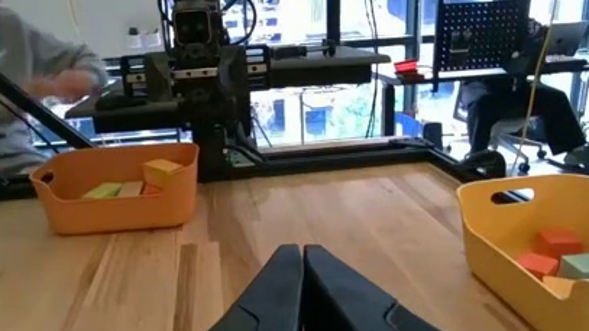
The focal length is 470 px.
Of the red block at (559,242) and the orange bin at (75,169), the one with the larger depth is the orange bin.
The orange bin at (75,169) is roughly 7.5 inches across.
